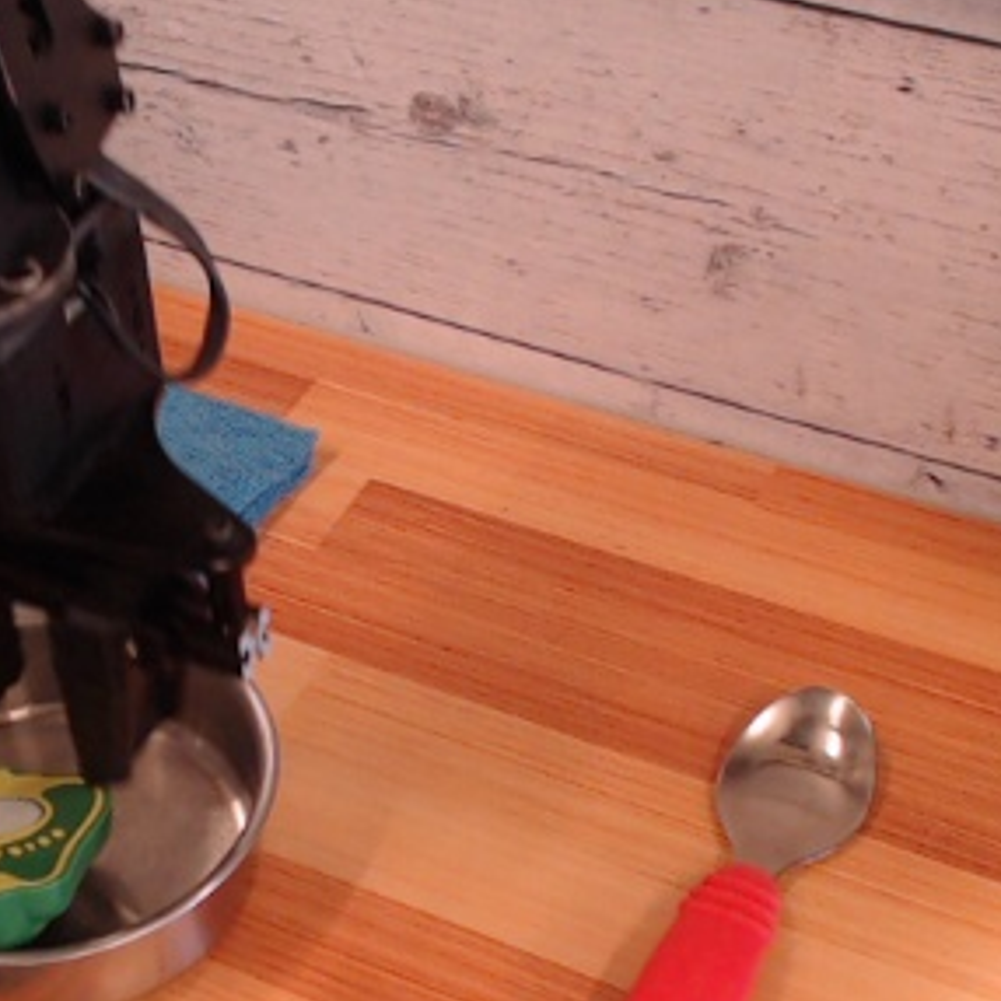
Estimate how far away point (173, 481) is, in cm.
37.1
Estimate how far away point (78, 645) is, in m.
0.376
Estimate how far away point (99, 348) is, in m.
0.368
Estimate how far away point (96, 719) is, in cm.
38.9
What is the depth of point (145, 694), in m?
0.406
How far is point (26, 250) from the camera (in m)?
0.341
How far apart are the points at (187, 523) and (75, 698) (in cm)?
4.5
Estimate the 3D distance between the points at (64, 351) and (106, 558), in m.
0.037
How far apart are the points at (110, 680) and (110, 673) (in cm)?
0.2
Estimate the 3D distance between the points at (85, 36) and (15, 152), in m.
0.022
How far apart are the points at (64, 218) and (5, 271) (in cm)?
2.0
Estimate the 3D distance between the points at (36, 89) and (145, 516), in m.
0.077
